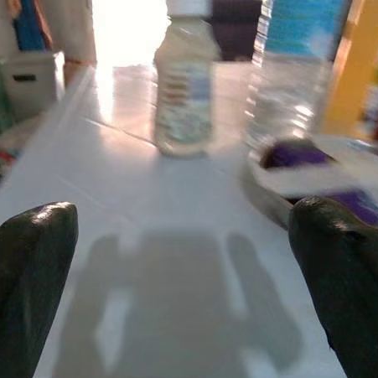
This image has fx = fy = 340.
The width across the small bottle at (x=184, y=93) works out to 1.9 inches.
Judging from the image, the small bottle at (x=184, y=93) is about 4.6 inches long.
